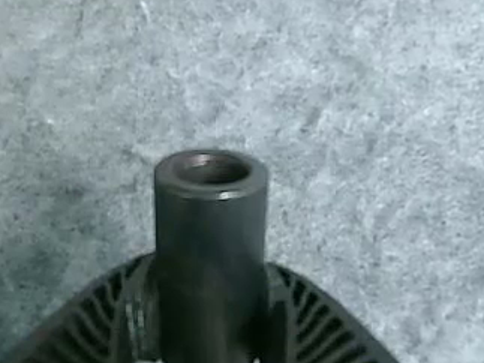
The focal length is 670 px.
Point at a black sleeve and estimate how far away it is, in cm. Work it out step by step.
Location: (210, 224)
Opposite edges: (159, 264), (264, 264)
Size in pixels = 264 − 159 = 105 px
Physical size ≈ 1.8 cm
Distance = focal length × physical size ÷ size in pixels = 670 × 1.8 ÷ 105 = 11.5 cm
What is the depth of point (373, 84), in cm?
21.3
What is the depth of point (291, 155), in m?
0.198
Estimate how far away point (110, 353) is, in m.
0.099
